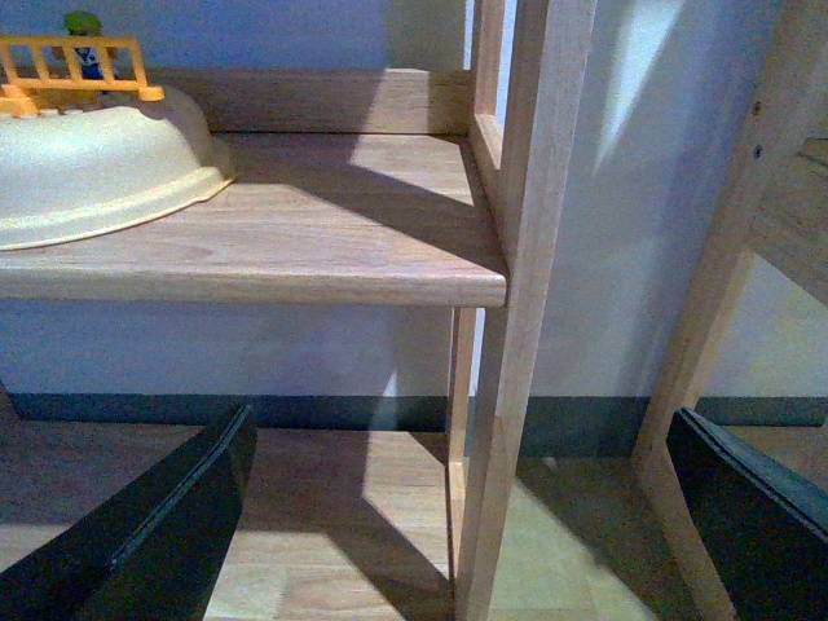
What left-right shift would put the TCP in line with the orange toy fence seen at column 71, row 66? left: 202 mm
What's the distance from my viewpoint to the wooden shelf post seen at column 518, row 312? roughly 254 mm
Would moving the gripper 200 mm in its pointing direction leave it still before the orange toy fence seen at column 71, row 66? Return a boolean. true
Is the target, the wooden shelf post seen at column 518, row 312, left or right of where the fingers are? right
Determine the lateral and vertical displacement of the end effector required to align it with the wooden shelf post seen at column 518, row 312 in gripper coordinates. right: 43 mm; down: 55 mm
